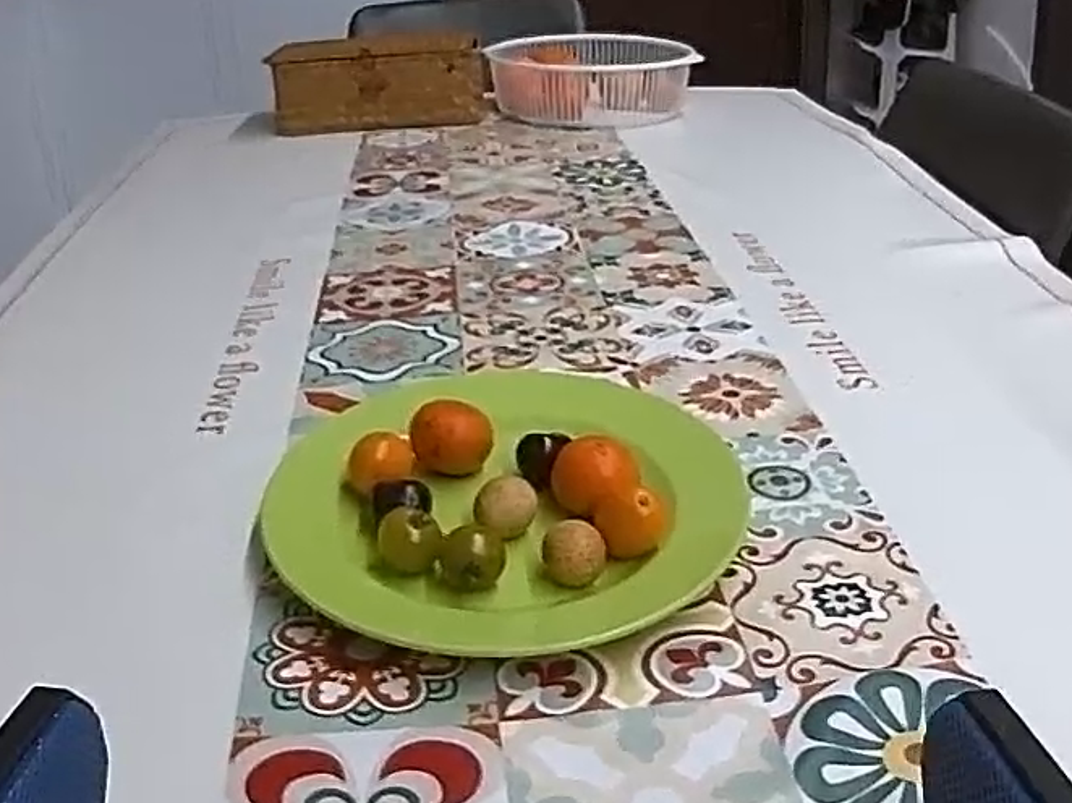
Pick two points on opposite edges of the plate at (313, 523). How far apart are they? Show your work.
True size ≈ 21.5 cm
Edge pixels: (259, 514), (747, 514)
Size in pixels = 747 − 259 = 488 px
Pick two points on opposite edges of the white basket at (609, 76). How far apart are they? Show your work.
True size ≈ 23.3 cm
Edge pixels: (493, 80), (687, 80)
Size in pixels = 687 − 493 = 194 px
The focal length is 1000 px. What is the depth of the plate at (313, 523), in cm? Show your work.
Distance = focal length × true size ÷ size in pixels = 1000 × 21.5 ÷ 488 = 44.1 cm
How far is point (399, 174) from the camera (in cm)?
96.8
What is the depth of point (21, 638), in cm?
39.1
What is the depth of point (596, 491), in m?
0.437
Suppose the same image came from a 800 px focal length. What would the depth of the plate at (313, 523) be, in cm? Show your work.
Distance = focal length × true size ÷ size in pixels = 800 × 21.5 ÷ 488 = 35.2 cm
